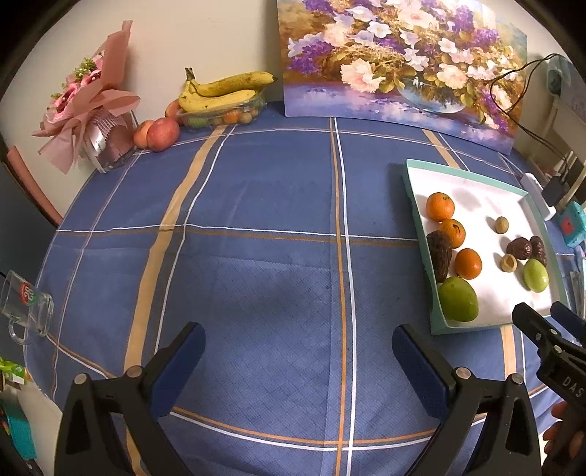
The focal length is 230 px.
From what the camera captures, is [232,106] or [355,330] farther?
[232,106]

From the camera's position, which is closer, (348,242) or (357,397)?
(357,397)

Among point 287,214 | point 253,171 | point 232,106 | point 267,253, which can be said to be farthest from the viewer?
point 232,106

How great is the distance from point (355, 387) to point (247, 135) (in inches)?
16.19

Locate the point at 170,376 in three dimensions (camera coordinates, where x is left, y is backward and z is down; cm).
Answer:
(4.8, -6.7, 4.5)

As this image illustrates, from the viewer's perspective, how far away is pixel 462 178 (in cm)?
26.5

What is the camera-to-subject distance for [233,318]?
8.12 inches

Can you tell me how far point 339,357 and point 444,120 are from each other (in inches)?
19.75

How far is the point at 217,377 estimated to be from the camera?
178 millimetres

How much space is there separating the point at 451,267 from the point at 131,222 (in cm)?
44.5

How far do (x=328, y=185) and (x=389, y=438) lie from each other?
299mm

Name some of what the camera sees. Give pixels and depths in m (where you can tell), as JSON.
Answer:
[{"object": "glossy green fruit", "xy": [459, 299], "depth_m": 0.169}, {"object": "clear glass mug", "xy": [26, 304]}, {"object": "tray", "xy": [416, 205], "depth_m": 0.228}]

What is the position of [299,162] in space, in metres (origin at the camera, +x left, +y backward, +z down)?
(-0.005, -0.310, -0.140)

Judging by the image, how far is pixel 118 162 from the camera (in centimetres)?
37.7

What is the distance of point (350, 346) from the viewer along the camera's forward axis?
18.8cm

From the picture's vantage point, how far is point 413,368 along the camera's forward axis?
0.079 meters

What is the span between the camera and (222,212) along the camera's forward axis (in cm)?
27.1

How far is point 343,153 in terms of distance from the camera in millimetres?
315
